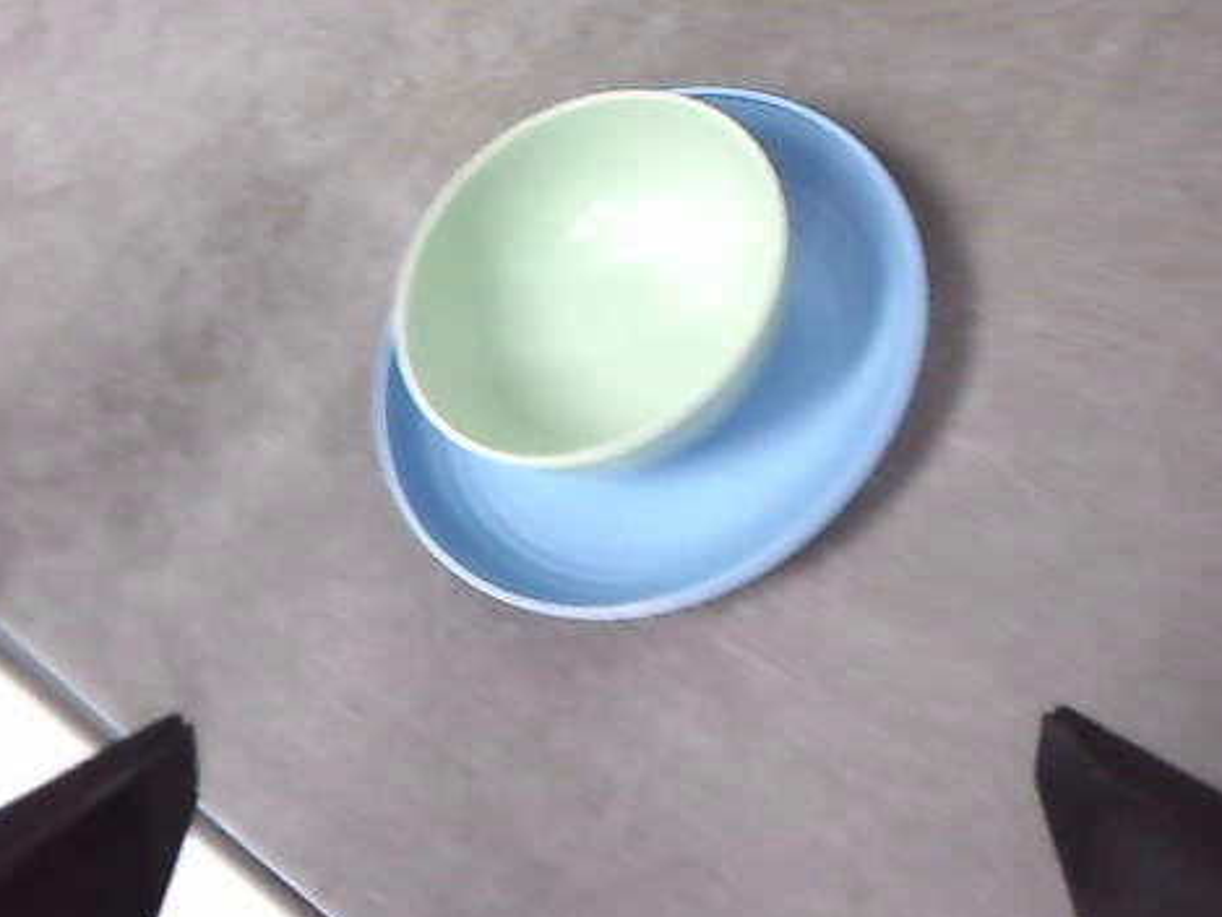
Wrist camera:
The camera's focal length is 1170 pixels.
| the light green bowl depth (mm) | 429 |
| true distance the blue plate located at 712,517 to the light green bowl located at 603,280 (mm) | 103 |
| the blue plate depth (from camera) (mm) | 383 |
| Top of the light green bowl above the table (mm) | 58 |
